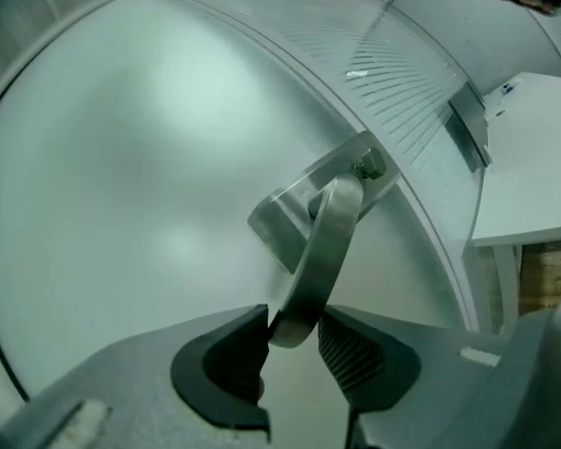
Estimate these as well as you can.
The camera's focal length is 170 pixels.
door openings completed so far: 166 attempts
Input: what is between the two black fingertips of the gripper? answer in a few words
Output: the end of the metal handle
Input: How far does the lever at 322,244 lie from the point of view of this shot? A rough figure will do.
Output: Approximately 8 cm.
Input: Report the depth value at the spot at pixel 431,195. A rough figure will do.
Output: Somewhere near 25 cm.
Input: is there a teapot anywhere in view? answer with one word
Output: no
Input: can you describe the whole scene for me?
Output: a gripper with black ridged fingertips is reaching for a silver metal lever handle mounted on a pale, frosted-looking panel. off to the right there's a clear section with pale stripes, a white table-like surface and a bit of brown wood-look floor.
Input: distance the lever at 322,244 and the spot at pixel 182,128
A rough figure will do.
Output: Approximately 22 cm.
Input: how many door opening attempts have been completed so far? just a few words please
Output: 166 attempts
